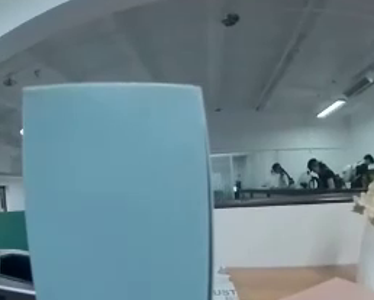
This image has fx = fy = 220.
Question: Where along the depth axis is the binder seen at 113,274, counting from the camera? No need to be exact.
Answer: The binder seen at 113,274 sits about 5 centimeters away.

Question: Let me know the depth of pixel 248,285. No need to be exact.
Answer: It's roughly 56 centimeters from the lens.

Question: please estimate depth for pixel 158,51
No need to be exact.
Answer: Its depth is about 392 centimeters.

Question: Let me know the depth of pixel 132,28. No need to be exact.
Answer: Roughly 323 centimeters.

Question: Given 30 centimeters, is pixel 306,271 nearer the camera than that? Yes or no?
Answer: No

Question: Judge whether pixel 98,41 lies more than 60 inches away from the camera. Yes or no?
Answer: Yes

